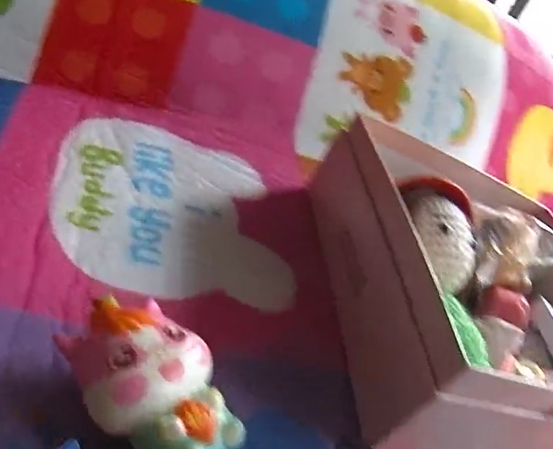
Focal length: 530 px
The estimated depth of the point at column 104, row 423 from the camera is 16cm.
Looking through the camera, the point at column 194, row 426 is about 16cm away.
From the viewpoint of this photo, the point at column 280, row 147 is 41cm away.
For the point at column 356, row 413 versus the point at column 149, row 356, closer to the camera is the point at column 149, row 356.
